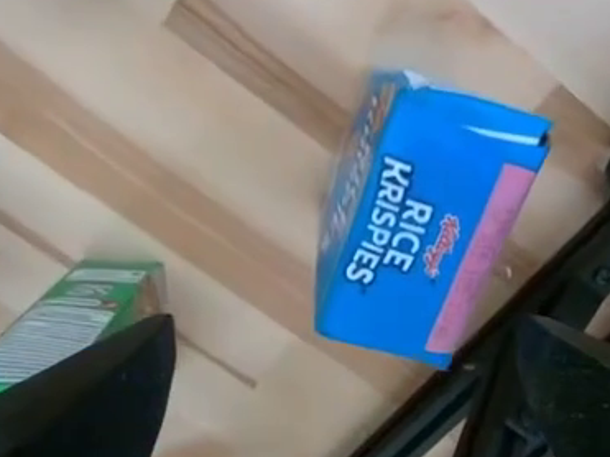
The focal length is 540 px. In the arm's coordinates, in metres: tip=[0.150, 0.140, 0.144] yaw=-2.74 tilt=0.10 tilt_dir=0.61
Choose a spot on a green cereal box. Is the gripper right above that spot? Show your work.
Green cereal box: pixel (109, 293)
Spot straight below the gripper: (350, 279)
Gap right in the picture ≈ -0.107 m
Gap up in the picture ≈ -0.049 m
Picture right, in the arm's axes = (cos(yaw), sin(yaw)) = (cos(-2.74), sin(-2.74)) = (-0.920, -0.391)
Picture up, in the arm's axes = (-sin(yaw), cos(yaw)) = (0.391, -0.920)
Move = gap right × picture right + gap up × picture up = -0.107 × (-0.920, -0.391) + (-0.049) × (0.391, -0.920) = (0.079, 0.087) m
Target = tip + move = (0.150, 0.140) + (0.079, 0.087) = (0.229, 0.227) m
Length of the move = √(0.079² + 0.087²) = 0.118 m
Lined up (within 0.02 m)? 0.118 ≥ 0.02, so no
